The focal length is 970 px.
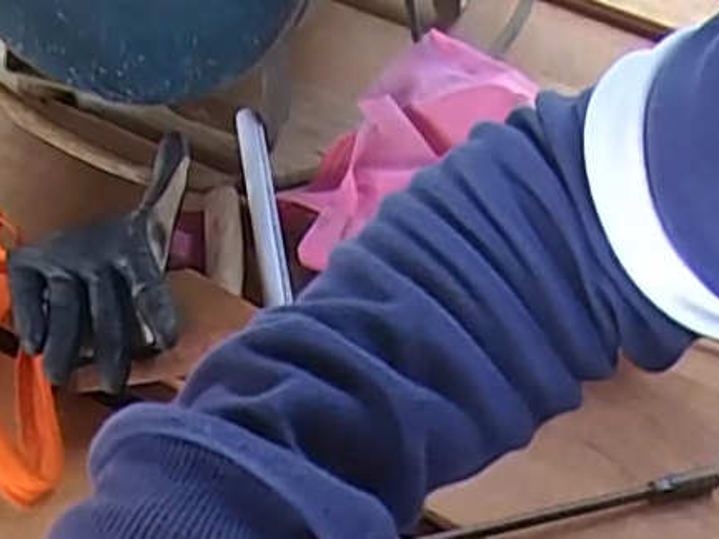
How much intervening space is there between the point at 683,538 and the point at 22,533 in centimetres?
39.9

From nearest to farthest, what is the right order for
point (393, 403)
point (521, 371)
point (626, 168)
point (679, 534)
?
point (393, 403)
point (521, 371)
point (626, 168)
point (679, 534)

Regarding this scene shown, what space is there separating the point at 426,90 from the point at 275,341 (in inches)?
19.73

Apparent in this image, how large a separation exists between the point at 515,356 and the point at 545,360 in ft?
0.05

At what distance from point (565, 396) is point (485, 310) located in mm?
55

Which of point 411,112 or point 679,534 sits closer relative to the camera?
point 679,534

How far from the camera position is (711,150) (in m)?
0.29

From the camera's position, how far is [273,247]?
0.70m

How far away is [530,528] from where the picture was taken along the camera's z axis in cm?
58.1

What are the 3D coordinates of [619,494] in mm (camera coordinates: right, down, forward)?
(160, 139, 601)

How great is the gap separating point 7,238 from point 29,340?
0.10 meters

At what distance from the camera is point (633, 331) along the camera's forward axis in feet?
1.22

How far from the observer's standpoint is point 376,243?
334 mm

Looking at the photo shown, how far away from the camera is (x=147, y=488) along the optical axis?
0.25m

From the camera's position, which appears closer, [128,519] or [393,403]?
[128,519]

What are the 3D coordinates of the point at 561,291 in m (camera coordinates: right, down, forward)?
(0.070, 0.008, 0.335)

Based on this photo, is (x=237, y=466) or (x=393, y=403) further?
(x=393, y=403)

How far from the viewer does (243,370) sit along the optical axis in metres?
0.29

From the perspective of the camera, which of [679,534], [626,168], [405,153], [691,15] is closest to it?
[626,168]

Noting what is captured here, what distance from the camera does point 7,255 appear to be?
2.144 ft

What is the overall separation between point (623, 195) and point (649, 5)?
2.739ft

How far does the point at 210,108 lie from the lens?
2.643ft

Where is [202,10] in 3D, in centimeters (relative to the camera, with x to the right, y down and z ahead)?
(-10.7, -17.7, 65.7)
